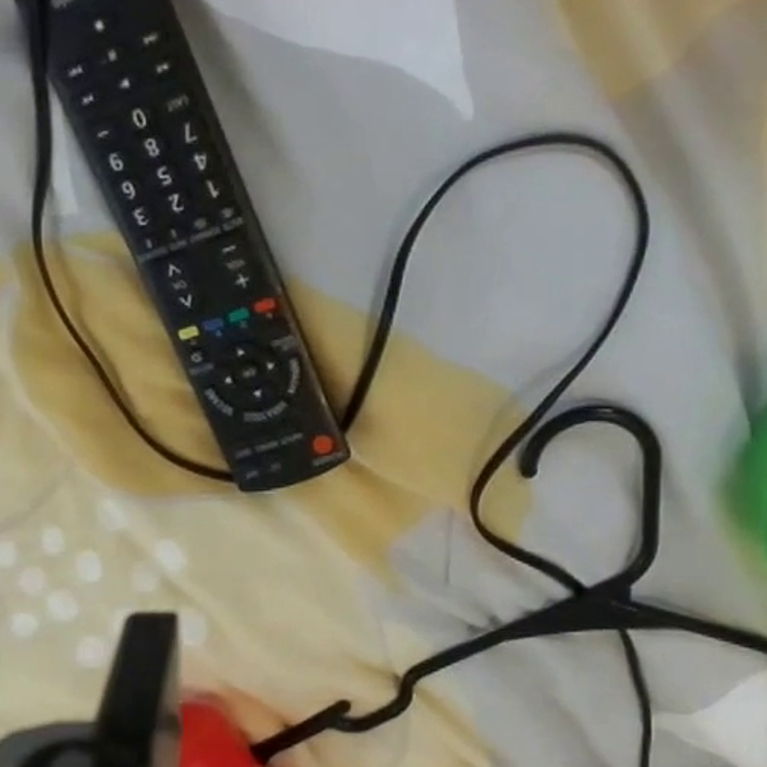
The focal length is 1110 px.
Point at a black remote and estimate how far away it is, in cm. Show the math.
Location: (125, 76)
Endpoints: (129, 244), (248, 197)
Size in pixels = sqrt((248 - 129)^2 + (244 - 197)^2) = 128 px
Actual size: about 4.7 cm
Depth = focal length * actual size / size in pixels = 1110 * 4.7 / 128 = 40.8 cm
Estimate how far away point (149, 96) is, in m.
0.388
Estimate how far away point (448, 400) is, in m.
0.454
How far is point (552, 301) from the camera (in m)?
0.432
